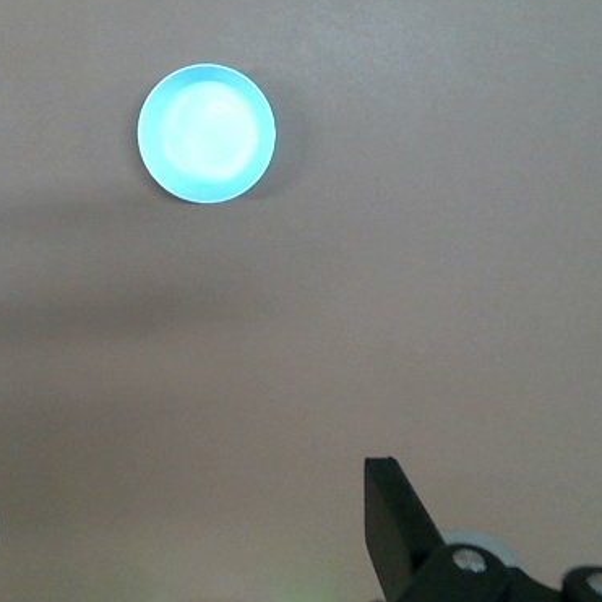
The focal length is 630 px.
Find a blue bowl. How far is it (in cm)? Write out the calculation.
Location: (206, 133)
Endpoints: (137, 133), (276, 133)
Apparent size = 276 − 137 = 139 px
Real size ≈ 12.5 cm
Distance = focal length × real size / apparent size = 630 × 12.5 / 139 = 56.7 cm
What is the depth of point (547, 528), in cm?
65.7
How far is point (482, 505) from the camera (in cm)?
65.5
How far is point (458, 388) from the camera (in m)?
0.63
